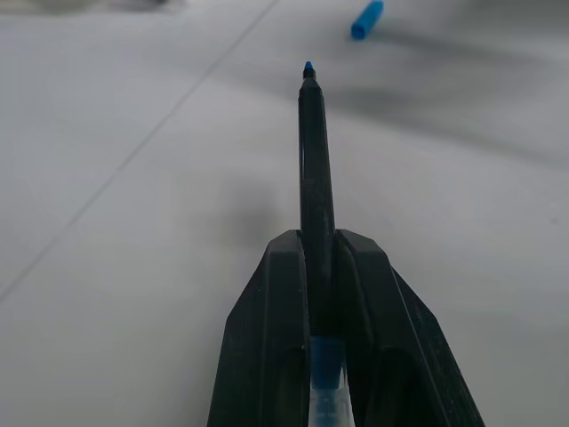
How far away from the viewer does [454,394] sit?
0.055m

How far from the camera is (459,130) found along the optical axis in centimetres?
16.9

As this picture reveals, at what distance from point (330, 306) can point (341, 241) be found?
15mm

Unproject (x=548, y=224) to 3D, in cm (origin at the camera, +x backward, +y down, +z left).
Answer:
(-13.5, 0.4, -10.3)

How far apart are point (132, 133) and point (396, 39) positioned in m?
0.176

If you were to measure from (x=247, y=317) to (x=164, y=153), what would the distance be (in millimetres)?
163

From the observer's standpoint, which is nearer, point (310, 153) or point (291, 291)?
point (291, 291)

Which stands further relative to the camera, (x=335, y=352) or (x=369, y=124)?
(x=369, y=124)

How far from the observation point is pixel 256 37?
25.3 cm

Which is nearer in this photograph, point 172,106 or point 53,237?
point 53,237

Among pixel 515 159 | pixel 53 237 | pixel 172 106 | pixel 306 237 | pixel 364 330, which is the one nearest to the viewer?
pixel 364 330

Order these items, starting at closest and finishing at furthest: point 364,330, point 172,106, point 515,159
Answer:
point 364,330
point 515,159
point 172,106

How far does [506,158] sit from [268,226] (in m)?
0.110

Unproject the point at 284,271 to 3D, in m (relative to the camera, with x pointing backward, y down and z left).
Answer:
(-0.071, 0.011, 0.000)

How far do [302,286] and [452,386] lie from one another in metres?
0.029

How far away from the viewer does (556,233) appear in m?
0.132

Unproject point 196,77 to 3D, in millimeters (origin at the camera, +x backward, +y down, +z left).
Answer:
(-241, -95, 61)

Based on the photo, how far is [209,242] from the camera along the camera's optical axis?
16.2cm

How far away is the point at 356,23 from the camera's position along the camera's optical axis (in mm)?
221

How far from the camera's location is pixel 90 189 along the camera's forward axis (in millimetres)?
201

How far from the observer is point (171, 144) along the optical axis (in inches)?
8.18

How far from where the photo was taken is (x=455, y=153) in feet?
0.530
